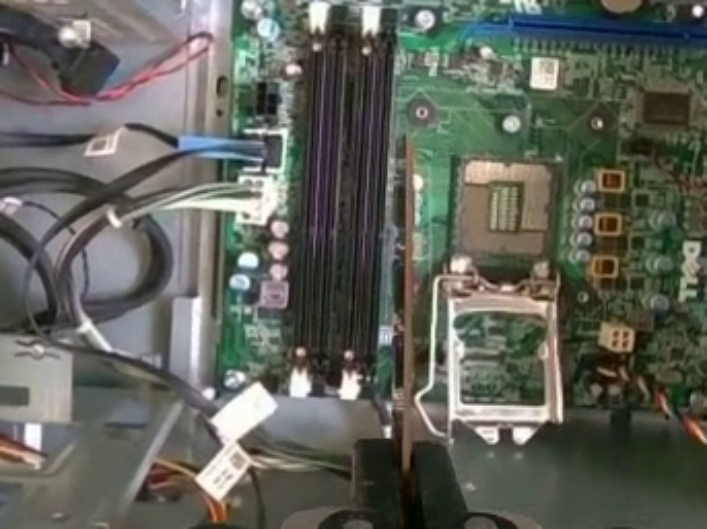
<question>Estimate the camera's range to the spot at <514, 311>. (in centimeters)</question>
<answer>35.6 cm.</answer>
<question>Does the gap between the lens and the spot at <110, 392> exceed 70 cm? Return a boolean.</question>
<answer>False</answer>
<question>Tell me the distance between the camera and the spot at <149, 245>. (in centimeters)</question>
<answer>35.6 cm.</answer>
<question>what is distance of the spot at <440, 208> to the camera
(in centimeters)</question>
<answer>34.8 cm.</answer>
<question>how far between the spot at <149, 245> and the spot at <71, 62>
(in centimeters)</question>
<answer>9.5 cm.</answer>
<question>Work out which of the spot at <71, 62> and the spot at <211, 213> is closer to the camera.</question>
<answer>The spot at <71, 62>.</answer>
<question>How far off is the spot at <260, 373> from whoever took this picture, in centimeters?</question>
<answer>35.4 cm.</answer>
